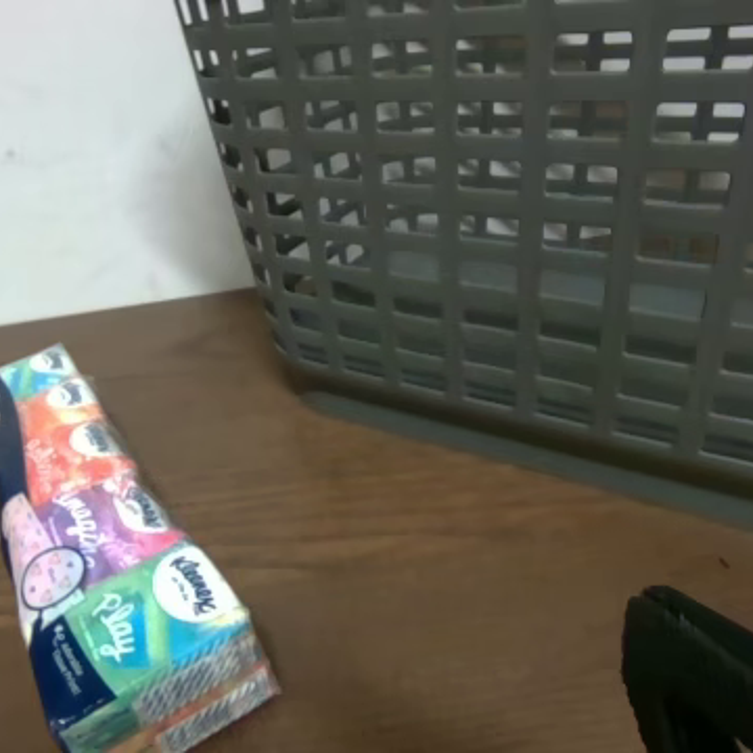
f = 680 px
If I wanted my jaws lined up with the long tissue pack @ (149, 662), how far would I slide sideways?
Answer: left: 5.0 cm
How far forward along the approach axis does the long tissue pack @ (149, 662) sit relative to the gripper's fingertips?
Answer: 9.3 cm
